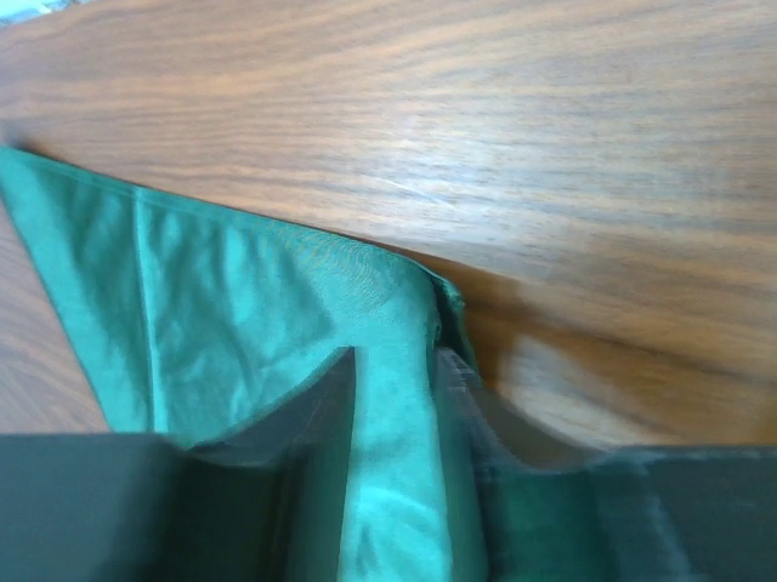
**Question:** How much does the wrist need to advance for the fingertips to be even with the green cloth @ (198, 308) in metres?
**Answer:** 0.088 m

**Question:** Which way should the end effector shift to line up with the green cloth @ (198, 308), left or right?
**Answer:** left

